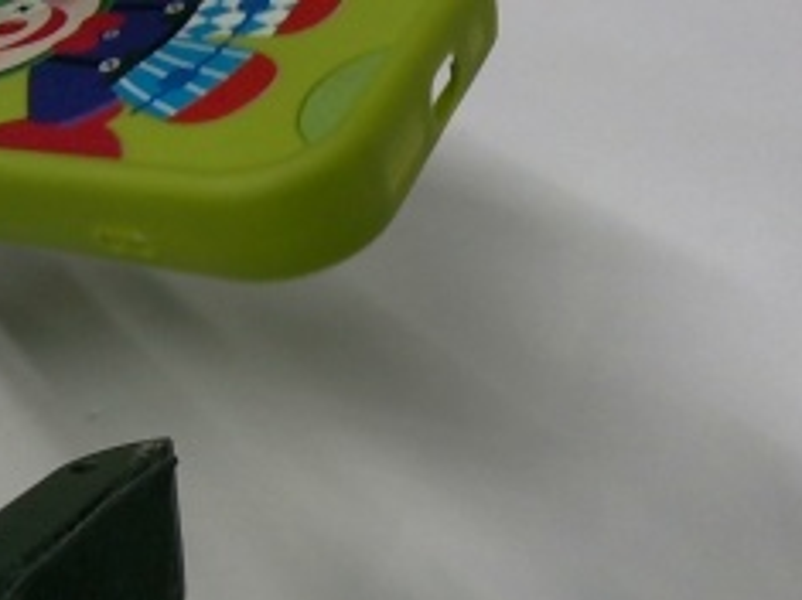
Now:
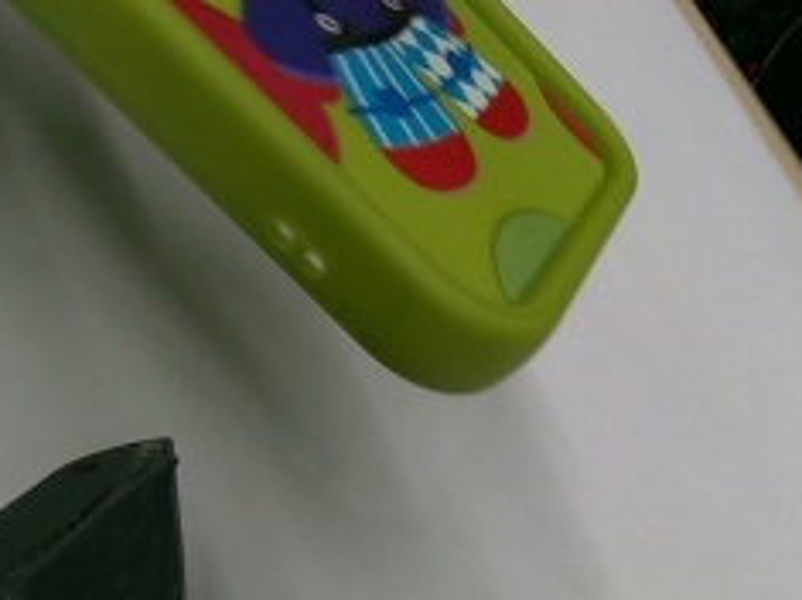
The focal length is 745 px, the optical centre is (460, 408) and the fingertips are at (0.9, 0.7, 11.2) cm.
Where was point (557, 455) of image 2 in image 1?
[711, 306]
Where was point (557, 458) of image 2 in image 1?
[712, 310]
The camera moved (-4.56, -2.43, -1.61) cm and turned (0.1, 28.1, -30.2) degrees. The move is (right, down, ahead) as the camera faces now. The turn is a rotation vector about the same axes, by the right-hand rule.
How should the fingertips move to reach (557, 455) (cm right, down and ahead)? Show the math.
In image 1: (711, 306)
Lens distortion: small
Without the rotation = (711, 306) rotated by (-0.1, -28.1, 30.2) degrees = (368, 353)
Parallax in x = 368 − 557 = -189 px
Pixels from centre = 368 − 460 = -92 px
Depth = (focal length × move right − pixels from centre × move ahead) ÷ parallax = (745 × (-4.56) − (-92) × (-1.61)) ÷ (-189) = (-3397.2 − 148.12) ÷ (-189) = -3545.32 ÷ (-189) = 18.8 cm
Right of the camera = (x − centre x) × depth ÷ focal length = (557 − 460) × 18.8 ÷ 745 = 2.4 cm
Down from the camera = (y − centre y) × depth ÷ focal length = (455 − 408) × 18.8 ÷ 745 = 1.2 cm
From the fingertips = (right, down, depth) − fingertips = (2.4, 1.2, 18.8) − (0.9, 0.7, 11.2) = (1.5, 0.5, 7.6) cm
Between the fingers? no
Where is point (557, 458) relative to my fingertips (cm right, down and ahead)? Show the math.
In image 1: (712, 310)
Lens distortion: small
Without the rotation = (712, 310) rotated by (-0.1, -28.1, 30.2) degrees = (367, 357)
Parallax in x = 367 − 557 = -190 px
Pixels from centre = 367 − 460 = -93 px
Depth = (focal length × move right − pixels from centre × move ahead) ÷ parallax = (745 × (-4.56) − (-93) × (-1.61)) ÷ (-190) = (-3397.2 − 149.73) ÷ (-190) = -3546.93 ÷ (-190) = 18.7 cm
Right of the camera = (x − centre x) × depth ÷ focal length = (557 − 460) × 18.7 ÷ 745 = 2.4 cm
Down from the camera = (y − centre y) × depth ÷ focal length = (458 − 408) × 18.7 ÷ 745 = 1.3 cm
From the fingertips = (right, down, depth) − fingertips = (2.4, 1.3, 18.7) − (0.9, 0.7, 11.2) = (1.5, 0.6, 7.5) cm
Between the fingers? no
